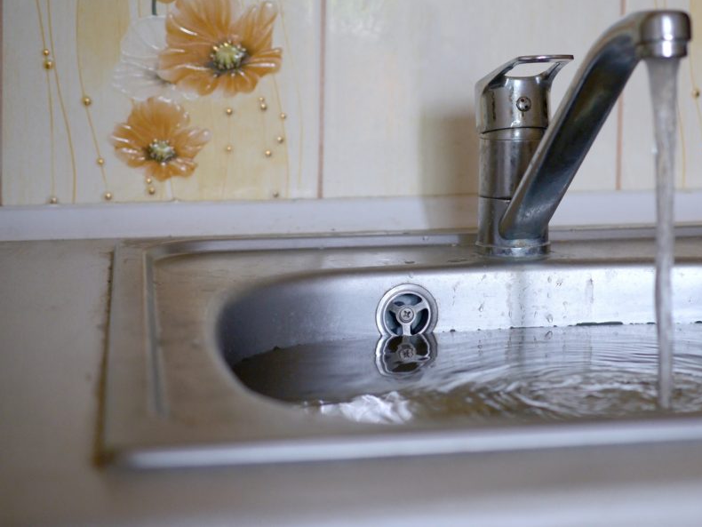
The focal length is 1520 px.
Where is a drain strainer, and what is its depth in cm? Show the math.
Pixel: (406, 311)
Endpoints: (376, 315), (435, 307)
Size in the image = √((435 − 376)² + (315 − 307)²) = 60 px
Physical size ≈ 4.3 cm
Depth = focal length × physical size / size in the image = 1520 × 4.3 / 60 = 108.9 cm
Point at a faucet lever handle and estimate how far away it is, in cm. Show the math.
Pixel: (516, 95)
Endpoints: (477, 123), (572, 56)
Size in the image = √((572 − 477)² + (123 − 56)²) = 116 px
Physical size ≈ 8.4 cm
Depth = focal length × physical size / size in the image = 1520 × 8.4 / 116 = 110.1 cm
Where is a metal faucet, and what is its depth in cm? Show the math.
Pixel: (561, 141)
Endpoints: (478, 245), (652, 11)
Size in the image = √((652 − 478)² + (245 − 11)²) = 292 px
Physical size ≈ 20.7 cm
Depth = focal length × physical size / size in the image = 1520 × 20.7 / 292 = 107.8 cm
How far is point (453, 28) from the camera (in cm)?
123.0
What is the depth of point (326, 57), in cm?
121.0
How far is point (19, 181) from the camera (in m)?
1.171
